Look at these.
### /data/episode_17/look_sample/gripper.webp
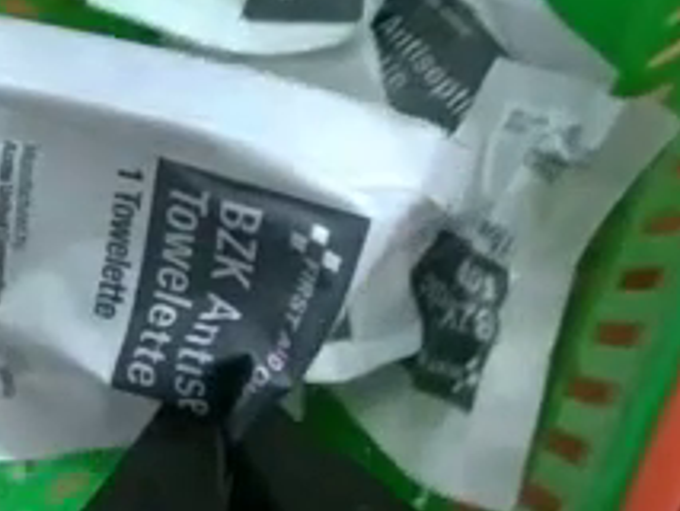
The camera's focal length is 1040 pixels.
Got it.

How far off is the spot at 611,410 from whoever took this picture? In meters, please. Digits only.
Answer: 0.119
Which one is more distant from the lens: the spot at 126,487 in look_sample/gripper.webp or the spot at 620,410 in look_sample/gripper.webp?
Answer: spot at 620,410 in look_sample/gripper.webp
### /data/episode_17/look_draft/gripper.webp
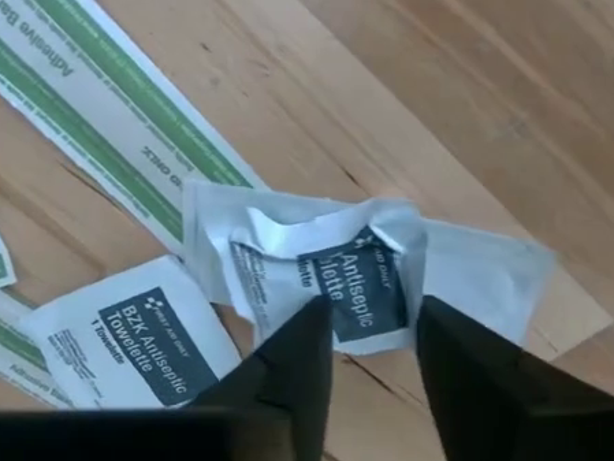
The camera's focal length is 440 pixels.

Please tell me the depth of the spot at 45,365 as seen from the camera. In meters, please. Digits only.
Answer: 0.151
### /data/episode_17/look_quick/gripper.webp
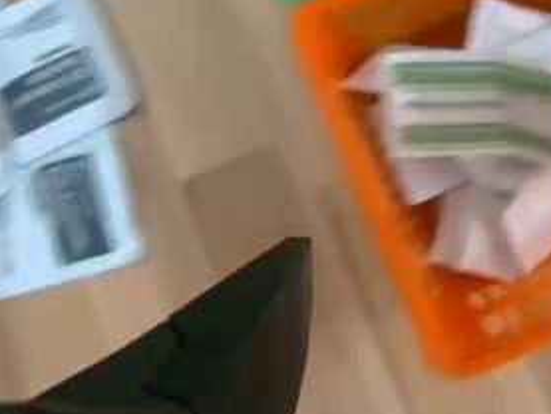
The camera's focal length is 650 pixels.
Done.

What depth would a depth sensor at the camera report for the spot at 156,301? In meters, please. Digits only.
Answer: 0.244
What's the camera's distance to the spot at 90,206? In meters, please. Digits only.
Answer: 0.248
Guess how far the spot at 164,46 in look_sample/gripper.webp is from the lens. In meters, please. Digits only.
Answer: 0.168
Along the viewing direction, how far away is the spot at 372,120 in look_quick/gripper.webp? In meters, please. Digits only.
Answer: 0.201
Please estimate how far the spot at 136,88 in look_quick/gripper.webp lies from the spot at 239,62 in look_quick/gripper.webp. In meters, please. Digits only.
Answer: 0.039
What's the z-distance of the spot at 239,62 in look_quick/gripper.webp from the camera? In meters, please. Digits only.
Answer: 0.239
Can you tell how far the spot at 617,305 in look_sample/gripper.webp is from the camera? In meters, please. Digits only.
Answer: 0.130
